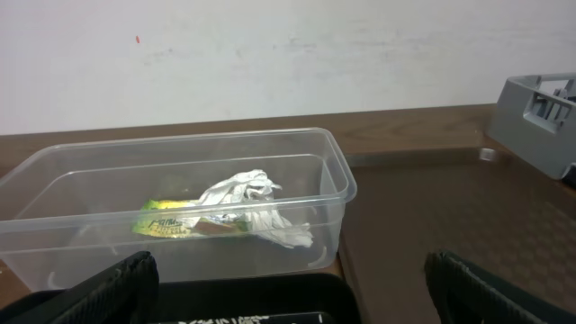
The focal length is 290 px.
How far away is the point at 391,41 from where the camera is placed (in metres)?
0.57

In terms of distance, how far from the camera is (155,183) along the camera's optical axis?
13.74 inches

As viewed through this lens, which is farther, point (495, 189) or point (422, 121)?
point (422, 121)

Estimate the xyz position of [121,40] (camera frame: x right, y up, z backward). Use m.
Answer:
(-0.302, 0.218, -0.518)

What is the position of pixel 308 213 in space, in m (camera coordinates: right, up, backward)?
(0.015, -0.043, -0.246)

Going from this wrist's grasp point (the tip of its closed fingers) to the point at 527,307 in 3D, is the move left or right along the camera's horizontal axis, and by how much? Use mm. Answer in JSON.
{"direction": "right", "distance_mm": 49}

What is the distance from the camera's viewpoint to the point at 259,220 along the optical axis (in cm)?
24.1

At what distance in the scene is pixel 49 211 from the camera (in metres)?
0.30

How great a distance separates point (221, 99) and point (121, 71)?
0.623 ft

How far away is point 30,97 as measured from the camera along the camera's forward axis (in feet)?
1.80

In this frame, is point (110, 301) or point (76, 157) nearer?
point (110, 301)

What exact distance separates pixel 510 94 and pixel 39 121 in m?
0.87

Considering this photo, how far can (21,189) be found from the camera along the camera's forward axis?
0.28 meters

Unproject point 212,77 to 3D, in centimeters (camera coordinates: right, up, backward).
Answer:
(-15.1, 16.5, -56.7)

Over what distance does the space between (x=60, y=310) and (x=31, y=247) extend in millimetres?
242

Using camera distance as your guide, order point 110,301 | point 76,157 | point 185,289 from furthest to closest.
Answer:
1. point 76,157
2. point 185,289
3. point 110,301

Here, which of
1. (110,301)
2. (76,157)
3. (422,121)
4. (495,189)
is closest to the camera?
(110,301)

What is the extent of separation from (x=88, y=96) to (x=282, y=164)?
1.486ft

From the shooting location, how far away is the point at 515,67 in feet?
2.04

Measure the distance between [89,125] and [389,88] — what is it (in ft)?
2.04

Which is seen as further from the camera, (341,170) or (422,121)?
(422,121)

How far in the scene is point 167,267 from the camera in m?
0.26

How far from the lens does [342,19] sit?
539mm

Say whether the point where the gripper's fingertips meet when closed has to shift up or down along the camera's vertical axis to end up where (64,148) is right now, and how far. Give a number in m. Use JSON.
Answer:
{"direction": "up", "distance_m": 0.050}

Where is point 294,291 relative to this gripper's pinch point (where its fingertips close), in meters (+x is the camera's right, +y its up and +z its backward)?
(0.005, -0.074, -0.150)

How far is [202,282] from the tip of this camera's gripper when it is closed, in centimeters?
17.5

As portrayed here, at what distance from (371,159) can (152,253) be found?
0.33 metres
